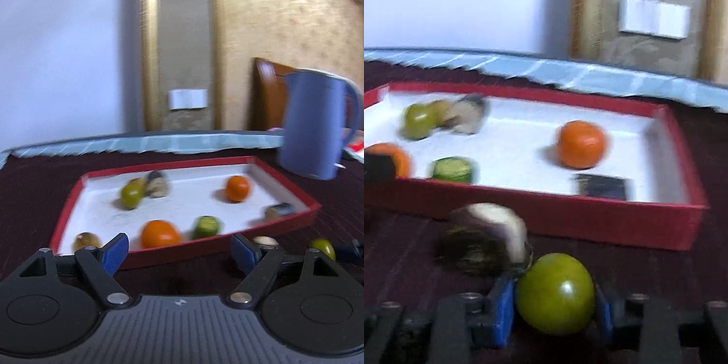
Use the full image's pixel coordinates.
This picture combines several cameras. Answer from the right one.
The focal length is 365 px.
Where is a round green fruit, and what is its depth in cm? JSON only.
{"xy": [555, 295], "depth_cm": 12.1}
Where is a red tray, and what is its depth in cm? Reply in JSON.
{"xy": [629, 224], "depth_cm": 20.0}
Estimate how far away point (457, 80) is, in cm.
50.0
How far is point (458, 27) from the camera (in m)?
0.959
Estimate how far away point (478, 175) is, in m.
0.271
